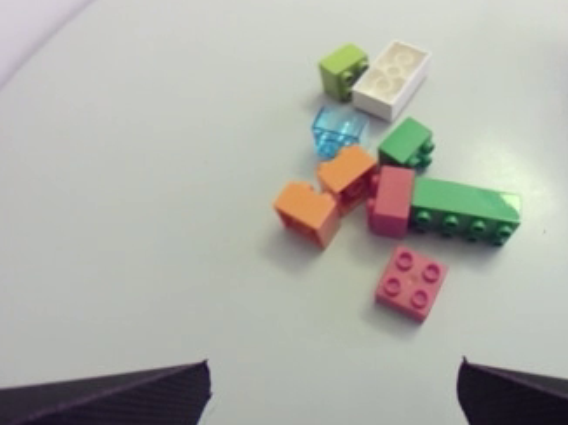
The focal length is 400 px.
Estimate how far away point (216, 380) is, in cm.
22.6
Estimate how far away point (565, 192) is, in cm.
23.4
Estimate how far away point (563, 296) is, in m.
0.215
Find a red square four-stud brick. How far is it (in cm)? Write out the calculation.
Location: (412, 281)
Endpoints: (397, 310), (422, 257)
Size in the image = sqrt((422 - 397)^2 + (310 - 257)^2) = 59 px
Actual size: about 3.3 cm
Depth = focal length * actual size / size in the image = 400 * 3.3 / 59 = 22.4 cm
